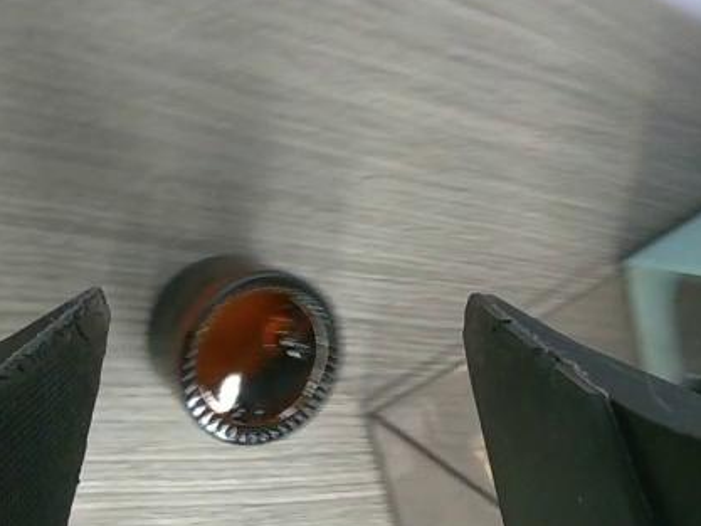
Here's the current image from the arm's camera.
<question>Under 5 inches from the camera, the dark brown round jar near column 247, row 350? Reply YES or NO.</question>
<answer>NO</answer>
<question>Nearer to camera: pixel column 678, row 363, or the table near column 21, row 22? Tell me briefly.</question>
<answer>Going with the table near column 21, row 22.</answer>
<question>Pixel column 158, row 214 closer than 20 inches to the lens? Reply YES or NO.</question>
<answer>YES</answer>
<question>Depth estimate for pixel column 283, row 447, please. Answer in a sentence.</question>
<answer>That's 8.3 inches.</answer>
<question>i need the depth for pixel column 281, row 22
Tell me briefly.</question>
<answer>Roughly 7.5 inches from the viewpoint.</answer>
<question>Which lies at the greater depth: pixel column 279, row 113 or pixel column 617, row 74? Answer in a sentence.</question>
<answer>Pixel column 617, row 74 is further away.</answer>
